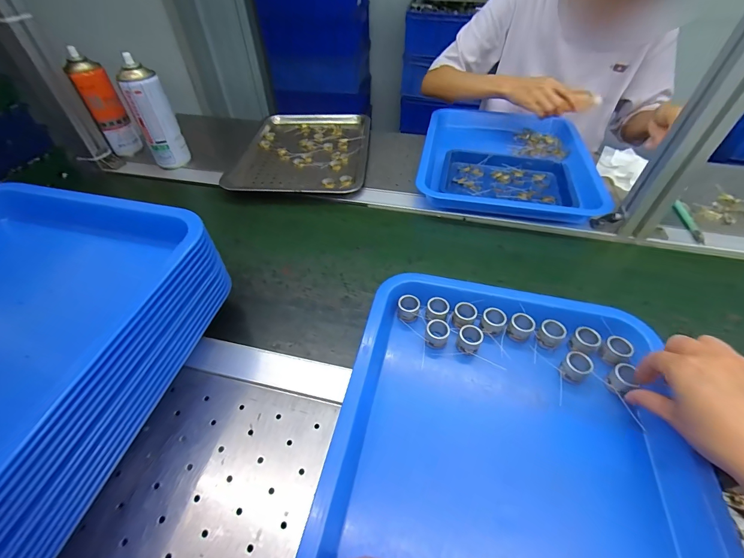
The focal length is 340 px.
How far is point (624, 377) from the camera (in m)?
0.323
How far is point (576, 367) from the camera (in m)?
0.335
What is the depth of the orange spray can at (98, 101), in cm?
62.1
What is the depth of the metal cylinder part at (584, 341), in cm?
36.3
